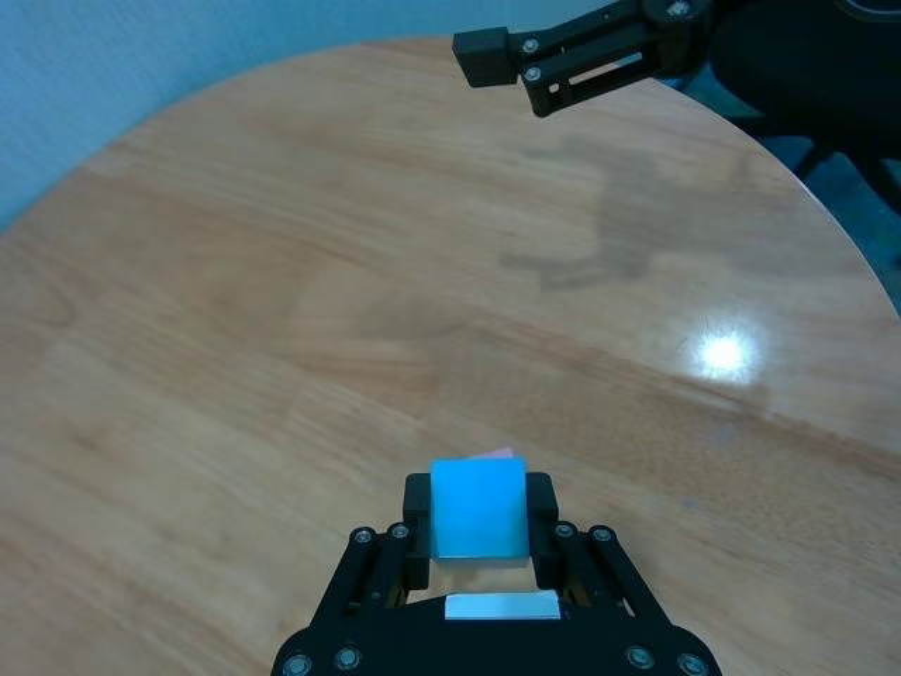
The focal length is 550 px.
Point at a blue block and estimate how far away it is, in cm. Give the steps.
Pixel: (480, 517)
Edge pixels: (478, 459), (480, 556)
Apparent span = sqrt((480 - 478)^2 + (556 - 459)^2) = 97 px
Actual span ≈ 2.9 cm
Distance = focal length * actual span / apparent span = 550 * 2.9 / 97 = 16.4 cm
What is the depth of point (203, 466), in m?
0.299
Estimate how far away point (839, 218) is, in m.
1.228
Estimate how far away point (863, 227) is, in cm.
121.1
